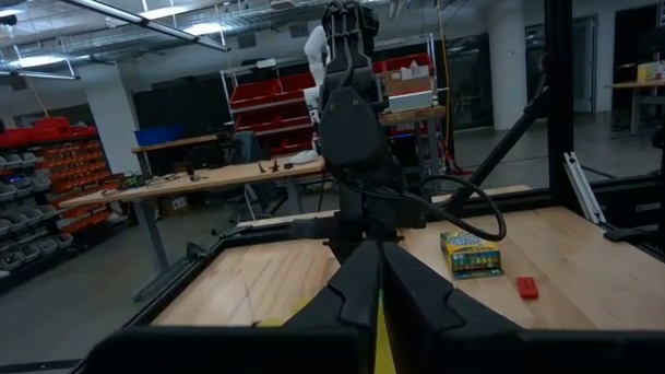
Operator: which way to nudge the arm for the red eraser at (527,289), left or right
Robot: Right.
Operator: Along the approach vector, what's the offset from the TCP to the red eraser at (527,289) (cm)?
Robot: Roughly 29.0 cm.
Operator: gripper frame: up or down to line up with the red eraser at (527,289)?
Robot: Down.
